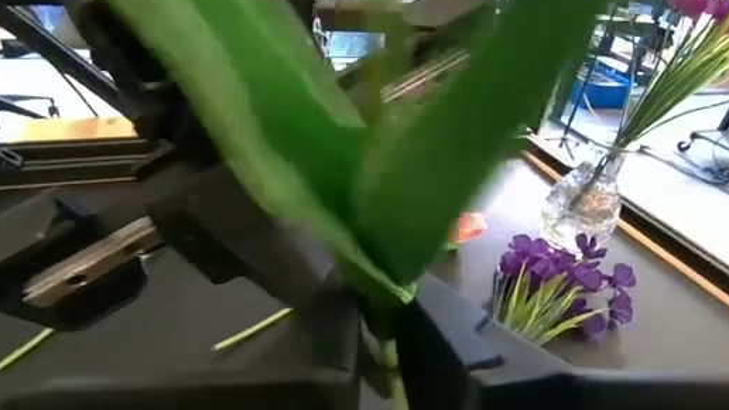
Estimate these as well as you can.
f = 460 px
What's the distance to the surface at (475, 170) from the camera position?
7.9 cm
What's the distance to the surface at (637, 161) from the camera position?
304.0 cm
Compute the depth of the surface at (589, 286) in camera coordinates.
39.9 cm
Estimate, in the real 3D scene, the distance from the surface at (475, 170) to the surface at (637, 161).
345.2 cm
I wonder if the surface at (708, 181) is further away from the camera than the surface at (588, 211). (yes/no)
yes
